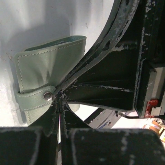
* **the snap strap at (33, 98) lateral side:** left
